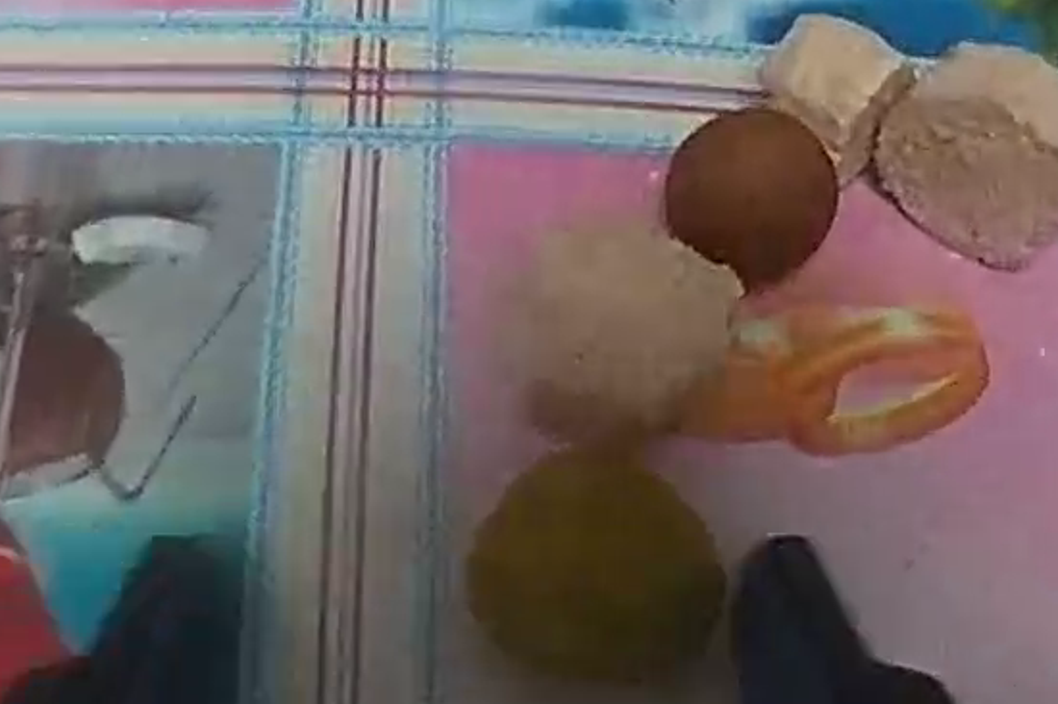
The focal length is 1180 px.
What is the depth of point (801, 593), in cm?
10.4
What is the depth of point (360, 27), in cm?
16.8
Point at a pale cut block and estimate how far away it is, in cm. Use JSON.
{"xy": [828, 74], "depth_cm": 14.4}
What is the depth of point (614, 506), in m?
0.112
